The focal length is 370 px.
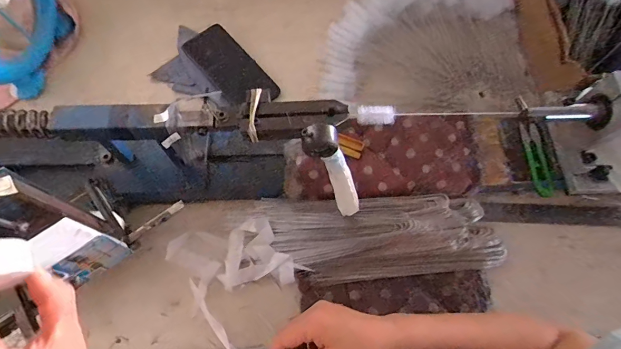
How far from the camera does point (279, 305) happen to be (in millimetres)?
473

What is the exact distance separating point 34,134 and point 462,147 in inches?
20.08

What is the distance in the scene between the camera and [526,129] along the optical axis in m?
0.52

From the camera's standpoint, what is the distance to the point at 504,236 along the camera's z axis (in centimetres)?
49.9

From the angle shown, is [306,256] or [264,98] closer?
[264,98]

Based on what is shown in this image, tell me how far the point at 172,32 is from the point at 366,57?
350 millimetres

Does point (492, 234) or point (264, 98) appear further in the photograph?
point (492, 234)

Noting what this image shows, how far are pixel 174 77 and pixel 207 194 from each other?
0.721 ft

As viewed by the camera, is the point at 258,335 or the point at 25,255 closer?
the point at 25,255

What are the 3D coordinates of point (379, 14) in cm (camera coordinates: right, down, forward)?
(11.4, -26.2, 60.0)

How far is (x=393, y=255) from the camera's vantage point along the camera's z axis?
18.42 inches

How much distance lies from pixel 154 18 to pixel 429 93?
0.50 m

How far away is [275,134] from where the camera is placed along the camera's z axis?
39.5 centimetres

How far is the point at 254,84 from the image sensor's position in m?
0.59

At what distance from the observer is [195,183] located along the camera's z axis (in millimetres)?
505

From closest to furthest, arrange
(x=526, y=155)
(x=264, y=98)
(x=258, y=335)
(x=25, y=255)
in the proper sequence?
(x=25, y=255) → (x=264, y=98) → (x=258, y=335) → (x=526, y=155)

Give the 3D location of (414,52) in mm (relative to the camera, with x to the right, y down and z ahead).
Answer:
(172, -203, 607)

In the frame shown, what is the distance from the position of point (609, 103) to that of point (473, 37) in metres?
0.28

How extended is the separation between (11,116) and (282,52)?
0.38 metres

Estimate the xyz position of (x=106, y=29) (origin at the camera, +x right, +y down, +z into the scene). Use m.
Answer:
(-0.363, -0.258, 0.649)

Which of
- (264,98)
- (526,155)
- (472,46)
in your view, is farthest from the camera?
(472,46)

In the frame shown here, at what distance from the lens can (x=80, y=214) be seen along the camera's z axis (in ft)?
1.10

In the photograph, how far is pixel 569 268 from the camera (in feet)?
1.62
